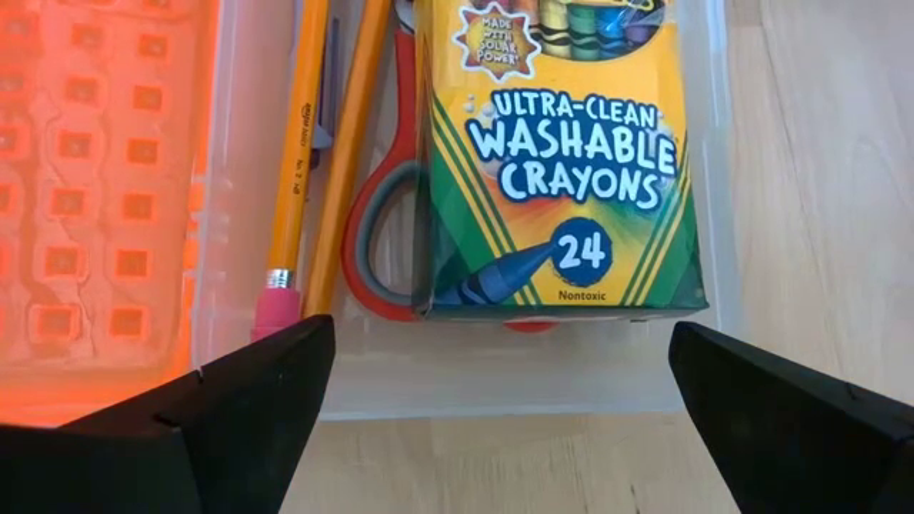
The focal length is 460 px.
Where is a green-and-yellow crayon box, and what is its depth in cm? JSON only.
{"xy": [557, 229], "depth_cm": 10.7}
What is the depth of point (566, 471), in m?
0.144
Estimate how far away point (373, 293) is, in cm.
13.3
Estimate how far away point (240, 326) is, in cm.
12.9
